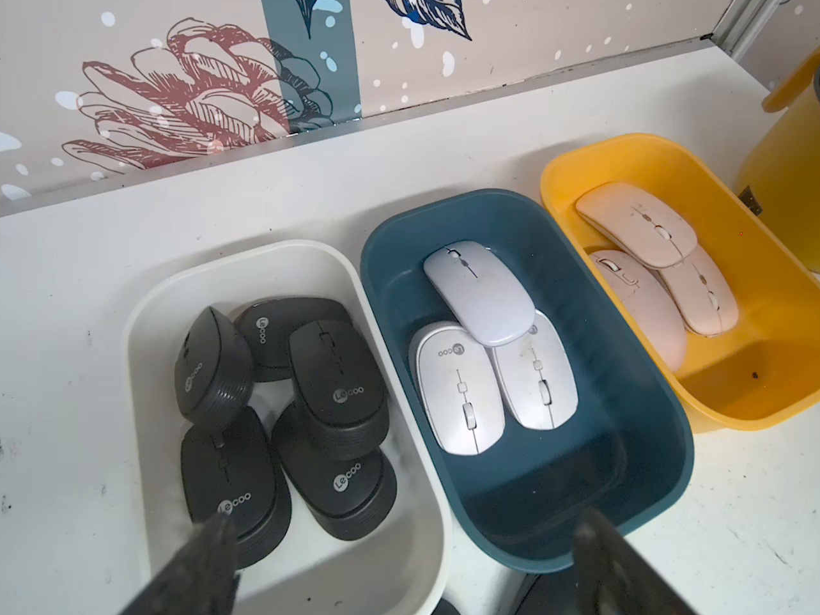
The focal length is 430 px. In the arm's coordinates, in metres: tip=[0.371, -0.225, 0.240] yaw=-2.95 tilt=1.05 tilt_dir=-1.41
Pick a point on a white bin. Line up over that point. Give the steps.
White bin: at (164, 337)
Where the gripper would land: (381, 566)
Gap right in the image ≈ -0.163 m
Gap up in the image ≈ 0.135 m
Image right, in the arm's axes = (cos(yaw), sin(yaw)) = (cos(-2.95), sin(-2.95)) = (-0.982, -0.190)
Image up, in the arm's axes = (-sin(yaw), cos(yaw)) = (0.190, -0.982)
Move = gap right · image right + gap up · image up = -0.163 · (-0.982, -0.190) + 0.135 · (0.190, -0.982) = (0.186, -0.102) m
New position = tip + move = (0.371, -0.225) + (0.186, -0.102) = (0.557, -0.327) m
Distance to move = √(0.186² + (-0.102)²) = 0.212 m
Lined up to begin with (within 0.02 m)? 0.212 ≥ 0.02, so no
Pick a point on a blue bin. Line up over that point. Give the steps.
Blue bin: at (655, 443)
Where the gripper would land: (381, 566)
Gap right in the image ≈ 0.185 m
Gap up in the image ≈ 0.067 m
Image right, in the arm's axes = (cos(yaw), sin(yaw)) = (cos(-2.95), sin(-2.95)) = (-0.982, -0.190)
Image up, in the arm's axes = (-sin(yaw), cos(yaw)) = (0.190, -0.982)
Move = gap right · image right + gap up · image up = 0.185 · (-0.982, -0.190) + 0.067 · (0.190, -0.982) = (-0.169, -0.101) m
New position = tip + move = (0.371, -0.225) + (-0.169, -0.101) = (0.202, -0.326) m
Distance to move = √((-0.169)² + (-0.101)²) = 0.197 m
Lined up to begin with (within 0.02 m)? 0.197 ≥ 0.02, so no
